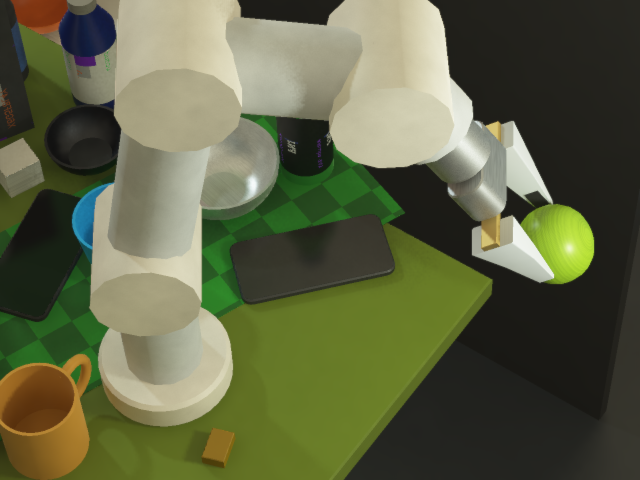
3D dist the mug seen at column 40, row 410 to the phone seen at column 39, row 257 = 0.6 ft
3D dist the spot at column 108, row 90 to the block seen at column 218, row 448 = 1.5 ft
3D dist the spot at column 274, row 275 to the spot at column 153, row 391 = 0.6 ft
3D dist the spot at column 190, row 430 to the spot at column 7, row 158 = 1.2 ft
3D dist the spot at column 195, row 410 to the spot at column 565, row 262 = 1.3 ft
